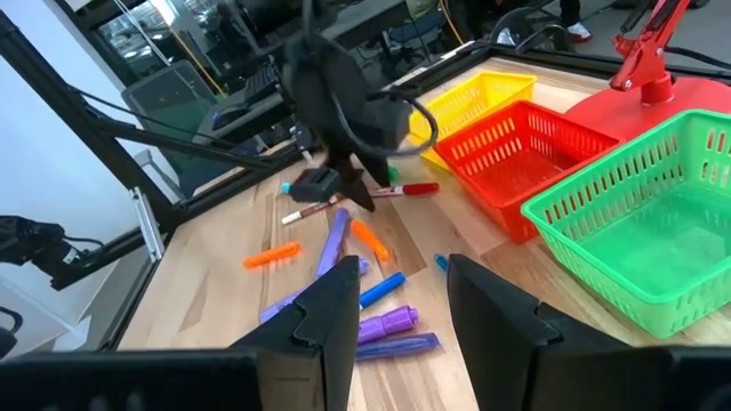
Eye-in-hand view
**Question:** What is the distance between the camera and pixel <364, 385>?
A. 27.7 cm
B. 56.8 cm
C. 13.5 cm
D. 116.5 cm
**Answer:** A

**Question:** Is pixel <143, 50> nearer to the camera than pixel <338, 166>, or the other way round?
A. pixel <338, 166>
B. pixel <143, 50>
**Answer:** A

**Question:** From the camera's point of view, is pixel <430, 22> or pixel <431, 244> farther away?
A. pixel <431, 244>
B. pixel <430, 22>
**Answer:** B

**Question:** Q: distance between pixel <101, 66> and pixel <143, 50>?
A. 25.5 cm
B. 50.4 cm
C. 35.8 cm
**Answer:** C

**Question:** Looking at this photo, what's the depth of pixel <393, 296>?
A. 126.2 cm
B. 17.4 cm
C. 33.7 cm
D. 65.2 cm
**Answer:** C

